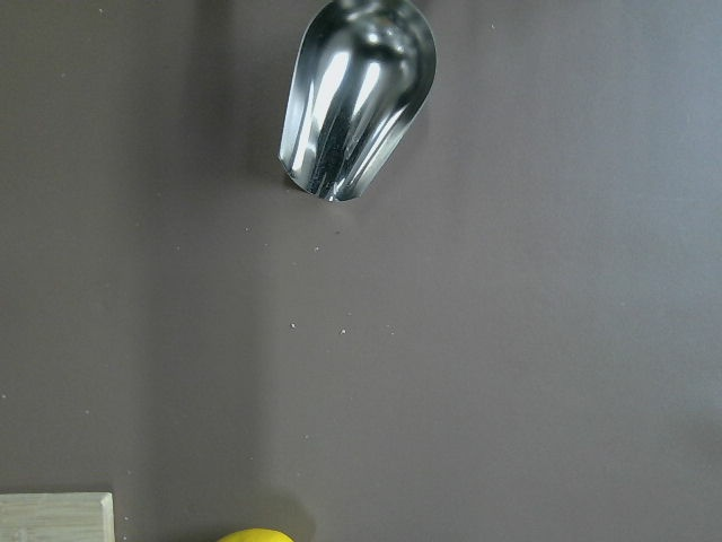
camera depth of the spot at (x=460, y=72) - 40.7 cm.
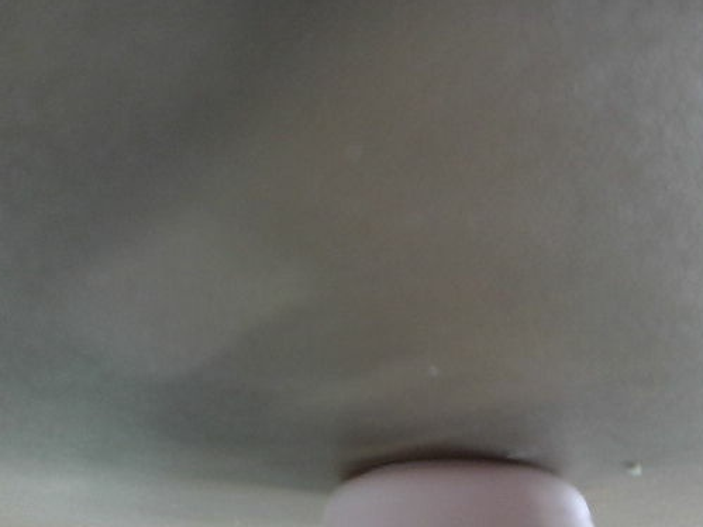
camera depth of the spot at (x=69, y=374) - 9.3 cm.
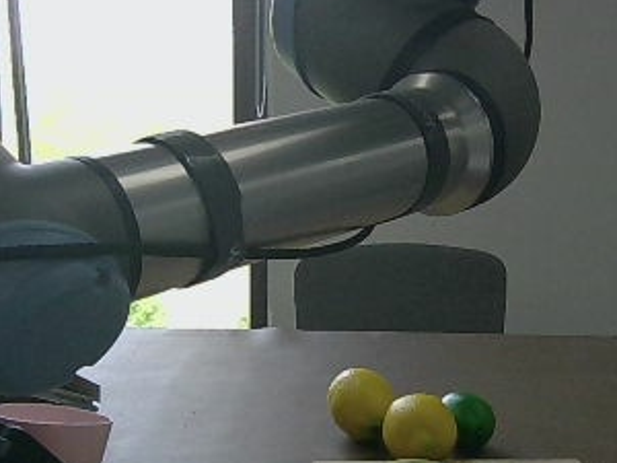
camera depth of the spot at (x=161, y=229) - 45.5 cm.
